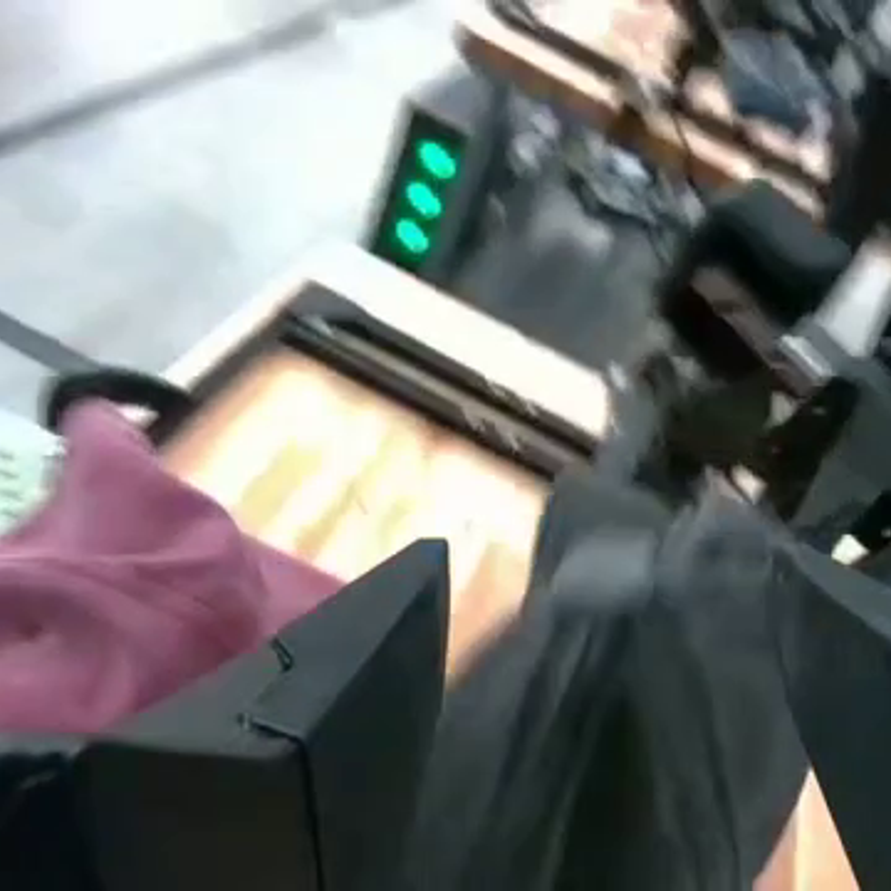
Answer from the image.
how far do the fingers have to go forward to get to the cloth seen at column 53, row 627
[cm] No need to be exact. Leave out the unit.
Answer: 15
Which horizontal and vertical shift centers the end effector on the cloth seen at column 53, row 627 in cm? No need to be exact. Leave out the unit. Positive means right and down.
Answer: -18, 10
